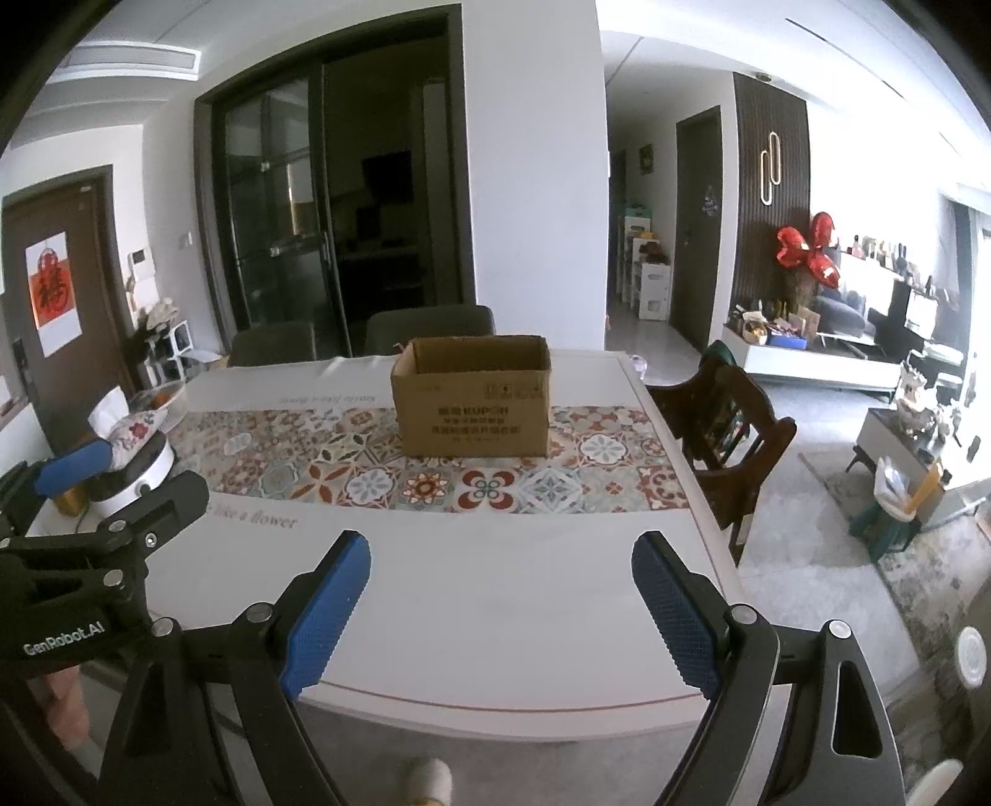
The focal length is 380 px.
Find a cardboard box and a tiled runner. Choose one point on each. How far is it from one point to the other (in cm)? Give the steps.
Cardboard box: pixel (472, 395), depth ~ 53.3 cm
Tiled runner: pixel (607, 463), depth ~ 57.1 cm
Difference in the image plane ~ 22.6 cm
Depth difference = 57.1 - 53.3 = 3.8 cm
Distance = sqrt(difference in the image plane**2 + depth difference**2) = sqrt(22.6**2 + 3.8**2) = 22.9 cm
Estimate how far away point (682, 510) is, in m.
0.475
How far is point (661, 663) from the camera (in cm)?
29.8
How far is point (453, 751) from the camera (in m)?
0.271
